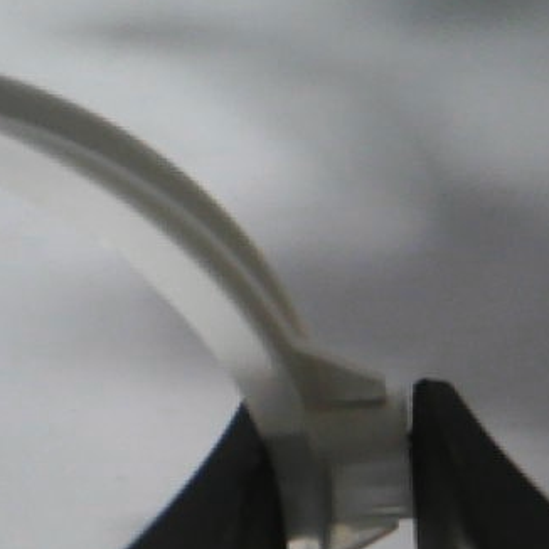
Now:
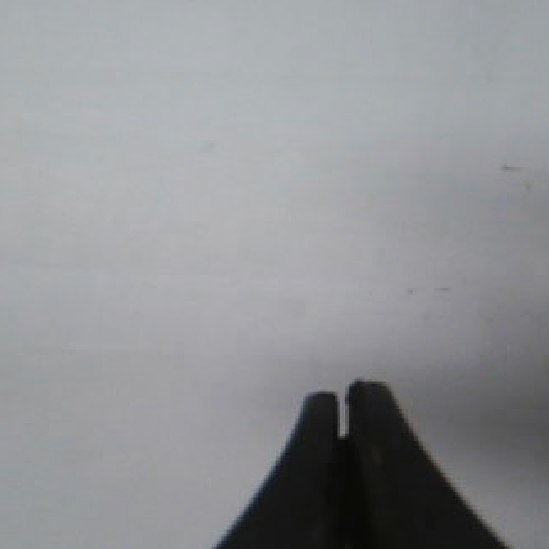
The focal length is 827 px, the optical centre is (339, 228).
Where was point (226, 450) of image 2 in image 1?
out of view
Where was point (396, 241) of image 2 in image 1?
out of view
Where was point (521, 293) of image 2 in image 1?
out of view
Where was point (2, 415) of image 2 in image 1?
out of view
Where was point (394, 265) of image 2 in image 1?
out of view
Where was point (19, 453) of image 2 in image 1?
out of view
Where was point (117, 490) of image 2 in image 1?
out of view
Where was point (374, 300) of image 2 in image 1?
out of view
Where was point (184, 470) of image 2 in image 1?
out of view
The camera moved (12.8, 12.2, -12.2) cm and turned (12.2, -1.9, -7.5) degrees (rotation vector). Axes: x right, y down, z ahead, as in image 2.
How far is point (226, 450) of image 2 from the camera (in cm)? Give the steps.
Match in image 1: out of view, so can't triangulate
Estimated depth ~ 30.4 cm
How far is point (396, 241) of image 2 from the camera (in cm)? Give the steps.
Match in image 1: out of view, so can't triangulate
Estimated depth ~ 29.8 cm
